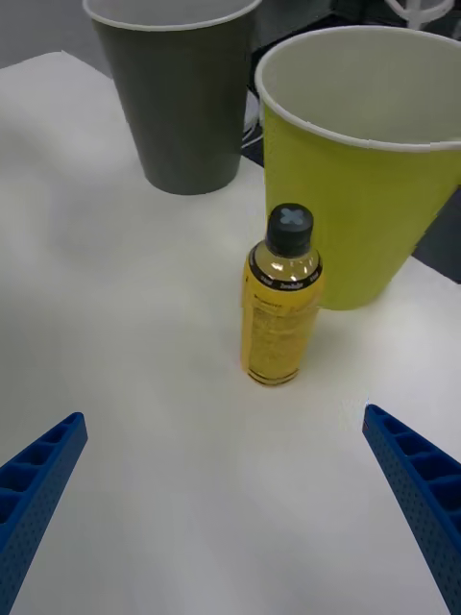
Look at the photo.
Q: Distance of pixel (169,451) relative to pixel (41,148) in cm?
A: Approx. 59.7 centimeters
Q: Is it more than 410 centimeters from the camera to pixel (327,2)? Write 1 for yes and 0 for no.
A: 0
Q: Is the distance from the camera to pixel (169,451) greater than the distance to pixel (351,327)? Write 1 for yes and 0 for no.
A: 0
Q: How far away does pixel (295,557) sit from the point where this was shot in cm?
A: Approx. 30.7 centimeters
